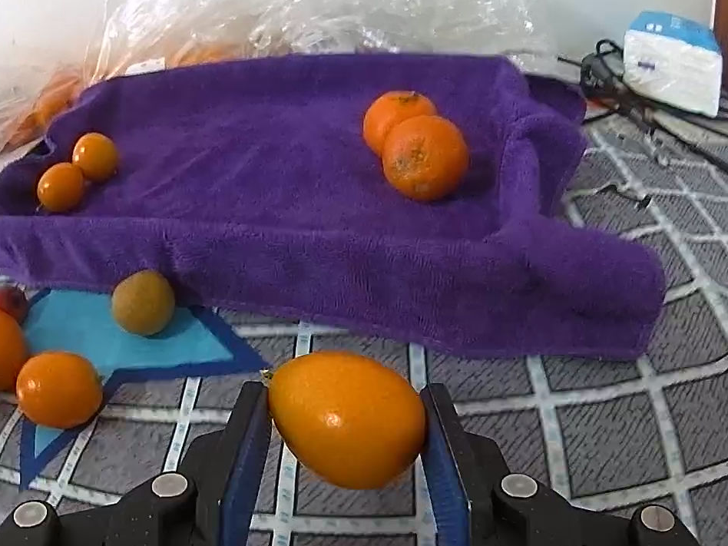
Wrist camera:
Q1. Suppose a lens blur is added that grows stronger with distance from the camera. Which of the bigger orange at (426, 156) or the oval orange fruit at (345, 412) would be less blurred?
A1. the oval orange fruit

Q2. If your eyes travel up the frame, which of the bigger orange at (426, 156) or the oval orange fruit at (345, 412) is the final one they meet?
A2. the bigger orange

